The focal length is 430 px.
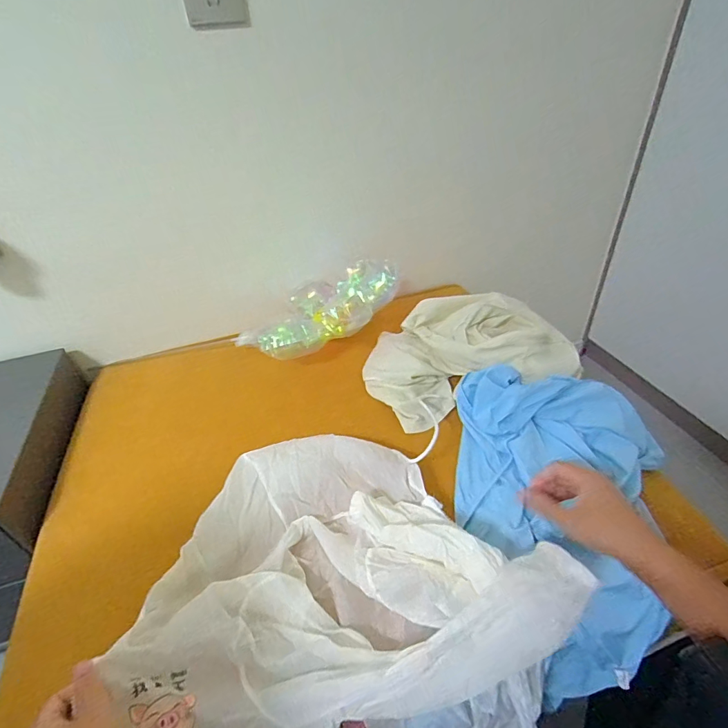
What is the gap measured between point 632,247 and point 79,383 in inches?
50.92

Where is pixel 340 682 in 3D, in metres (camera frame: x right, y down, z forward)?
(-0.022, 0.289, 0.388)

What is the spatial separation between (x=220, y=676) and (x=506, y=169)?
1285 millimetres

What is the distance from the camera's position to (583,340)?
134.7cm

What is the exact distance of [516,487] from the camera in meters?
0.568

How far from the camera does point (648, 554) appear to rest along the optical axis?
37.6 cm

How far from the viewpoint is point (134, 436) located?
69.9 centimetres

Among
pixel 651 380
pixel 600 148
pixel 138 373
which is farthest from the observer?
pixel 651 380

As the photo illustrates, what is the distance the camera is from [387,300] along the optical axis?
758 mm

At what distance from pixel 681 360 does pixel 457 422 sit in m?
0.743

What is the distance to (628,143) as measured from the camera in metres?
1.010

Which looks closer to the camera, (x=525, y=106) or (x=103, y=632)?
(x=103, y=632)

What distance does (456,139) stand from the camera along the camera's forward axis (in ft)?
4.096

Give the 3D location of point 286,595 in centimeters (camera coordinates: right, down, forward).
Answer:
(-8.3, 24.7, 45.7)

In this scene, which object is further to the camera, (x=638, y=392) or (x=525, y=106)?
(x=638, y=392)

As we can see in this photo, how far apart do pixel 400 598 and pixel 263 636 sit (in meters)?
0.146

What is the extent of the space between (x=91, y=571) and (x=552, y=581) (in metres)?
0.534

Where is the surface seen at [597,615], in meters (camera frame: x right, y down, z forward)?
(0.259, 0.279, 0.474)

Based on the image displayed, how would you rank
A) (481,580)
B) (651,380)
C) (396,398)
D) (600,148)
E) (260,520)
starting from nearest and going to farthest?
(481,580) < (260,520) < (396,398) < (600,148) < (651,380)

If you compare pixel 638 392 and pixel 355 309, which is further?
pixel 638 392

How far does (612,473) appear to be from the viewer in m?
0.573

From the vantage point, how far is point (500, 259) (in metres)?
1.393

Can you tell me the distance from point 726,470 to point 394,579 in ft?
3.391
